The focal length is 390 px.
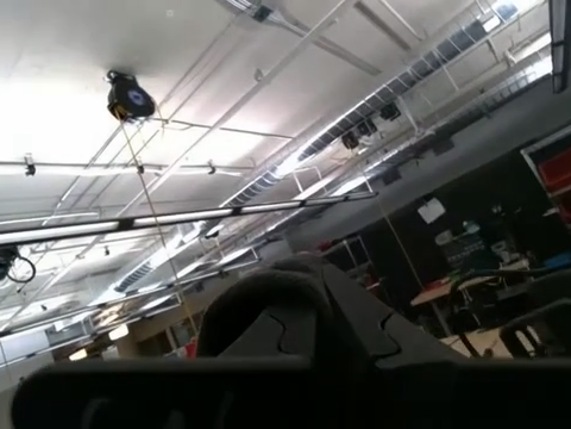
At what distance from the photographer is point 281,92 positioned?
376.7 cm

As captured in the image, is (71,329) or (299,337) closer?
(299,337)

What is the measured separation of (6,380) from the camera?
4.947 metres

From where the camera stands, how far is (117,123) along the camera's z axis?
3.162 meters

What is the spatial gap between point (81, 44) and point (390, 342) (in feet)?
9.231

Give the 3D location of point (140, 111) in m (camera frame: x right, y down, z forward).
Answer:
(-1.003, -0.713, 2.657)

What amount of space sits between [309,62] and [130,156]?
6.248 ft

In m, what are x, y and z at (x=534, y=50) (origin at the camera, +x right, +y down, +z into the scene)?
(2.511, -1.650, 3.872)

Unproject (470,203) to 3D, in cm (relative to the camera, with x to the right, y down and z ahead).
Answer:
(220.7, -13.5, 459.6)

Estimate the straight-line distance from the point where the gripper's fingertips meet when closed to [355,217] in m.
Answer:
5.453

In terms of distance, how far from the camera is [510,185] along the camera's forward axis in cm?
430.3

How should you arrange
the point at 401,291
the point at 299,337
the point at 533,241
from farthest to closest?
the point at 401,291
the point at 533,241
the point at 299,337

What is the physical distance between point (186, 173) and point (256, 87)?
55.36 inches

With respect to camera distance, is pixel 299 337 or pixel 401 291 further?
pixel 401 291

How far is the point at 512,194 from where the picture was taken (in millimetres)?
4273

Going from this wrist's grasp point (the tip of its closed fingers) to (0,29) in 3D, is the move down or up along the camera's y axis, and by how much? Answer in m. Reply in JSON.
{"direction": "up", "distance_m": 1.010}

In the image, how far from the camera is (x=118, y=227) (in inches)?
114.24

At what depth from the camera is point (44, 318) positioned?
17.366 feet

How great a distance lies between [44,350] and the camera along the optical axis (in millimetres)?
5193

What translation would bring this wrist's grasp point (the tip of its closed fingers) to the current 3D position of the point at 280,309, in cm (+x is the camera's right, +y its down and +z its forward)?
(-1.0, -0.1, -3.2)

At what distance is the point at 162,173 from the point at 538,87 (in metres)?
4.280

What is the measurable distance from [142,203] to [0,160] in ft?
5.812

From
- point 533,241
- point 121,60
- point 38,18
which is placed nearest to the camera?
point 38,18

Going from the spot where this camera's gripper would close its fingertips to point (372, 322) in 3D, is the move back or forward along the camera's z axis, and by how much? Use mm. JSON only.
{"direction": "back", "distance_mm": 38}

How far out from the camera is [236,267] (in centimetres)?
584.7

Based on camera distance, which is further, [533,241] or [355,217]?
[355,217]

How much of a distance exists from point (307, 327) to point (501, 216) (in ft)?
16.026
